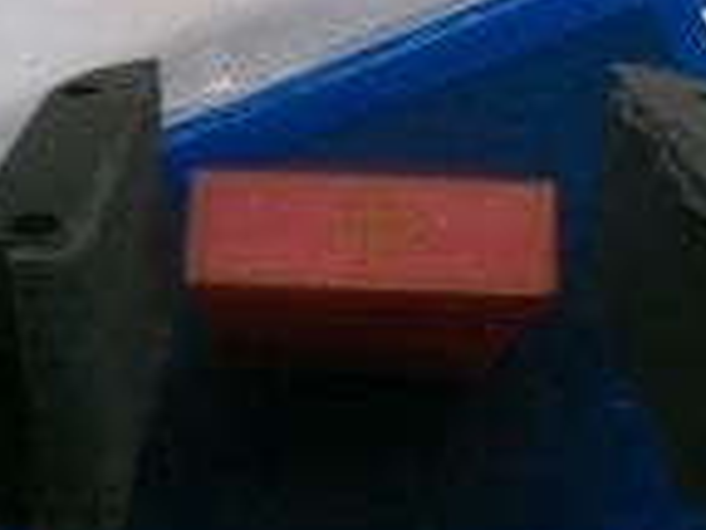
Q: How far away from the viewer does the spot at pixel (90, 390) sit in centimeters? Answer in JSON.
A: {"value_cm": 8.3}
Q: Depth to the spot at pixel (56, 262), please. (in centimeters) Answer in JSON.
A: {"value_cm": 7.8}
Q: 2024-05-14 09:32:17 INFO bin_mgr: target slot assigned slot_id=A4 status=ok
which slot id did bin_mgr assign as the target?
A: The assigned slot id is A4.
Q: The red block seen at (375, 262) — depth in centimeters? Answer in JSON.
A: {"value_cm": 10.0}
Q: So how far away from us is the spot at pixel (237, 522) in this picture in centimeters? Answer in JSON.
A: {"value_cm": 12.8}
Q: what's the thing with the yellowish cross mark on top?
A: a red rectangular block
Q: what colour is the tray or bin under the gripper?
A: blue
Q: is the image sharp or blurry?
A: blurry and low-res
